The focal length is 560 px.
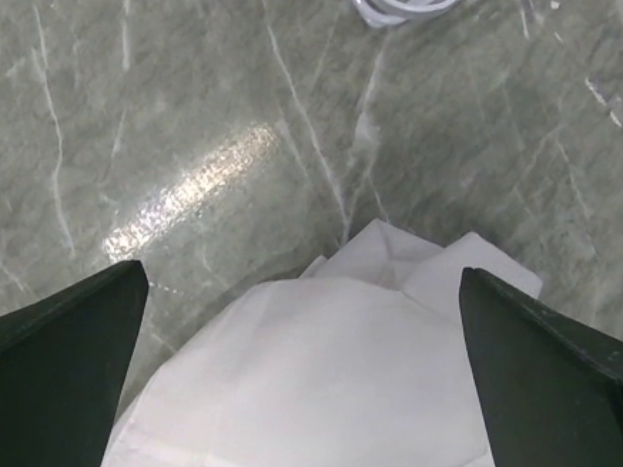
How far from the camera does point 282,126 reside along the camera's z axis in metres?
0.296

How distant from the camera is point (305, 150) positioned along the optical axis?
298mm

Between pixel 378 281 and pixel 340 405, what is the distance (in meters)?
0.061

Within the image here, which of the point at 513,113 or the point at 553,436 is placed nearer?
the point at 553,436

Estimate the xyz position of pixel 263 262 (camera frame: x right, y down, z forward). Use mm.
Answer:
(-26, 16, 305)

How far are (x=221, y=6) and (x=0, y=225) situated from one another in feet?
0.549

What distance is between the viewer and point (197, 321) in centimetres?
30.9

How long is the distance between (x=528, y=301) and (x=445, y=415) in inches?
6.53

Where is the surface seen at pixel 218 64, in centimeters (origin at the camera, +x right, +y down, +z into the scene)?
(-4.9, -8.9, 29.3)

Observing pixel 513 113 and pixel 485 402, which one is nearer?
pixel 485 402

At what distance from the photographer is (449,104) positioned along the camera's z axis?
0.295m

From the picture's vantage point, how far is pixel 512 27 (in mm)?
290

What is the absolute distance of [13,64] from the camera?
0.293 meters

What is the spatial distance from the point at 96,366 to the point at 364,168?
202mm

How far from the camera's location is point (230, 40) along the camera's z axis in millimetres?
291

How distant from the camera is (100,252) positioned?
30.4cm

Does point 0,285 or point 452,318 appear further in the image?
point 0,285

